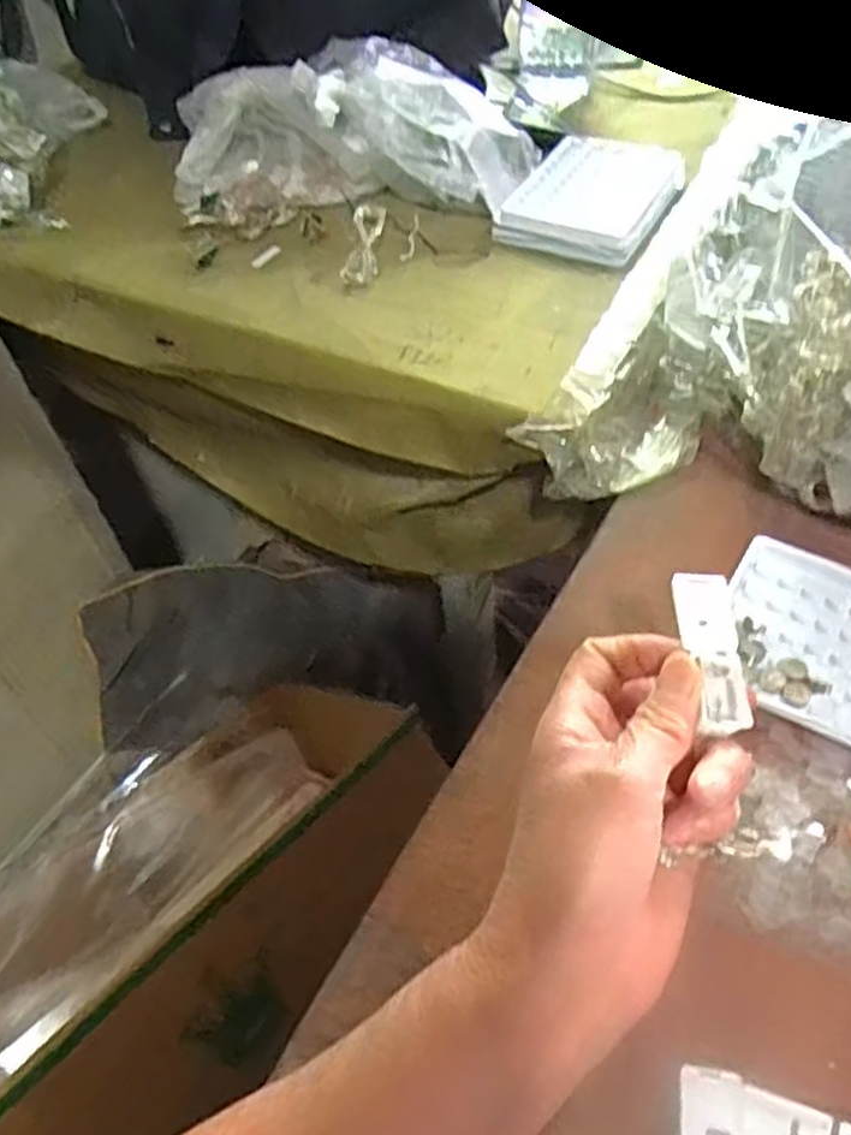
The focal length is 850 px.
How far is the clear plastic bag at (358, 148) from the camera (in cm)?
58.2
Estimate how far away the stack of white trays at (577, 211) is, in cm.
58.0
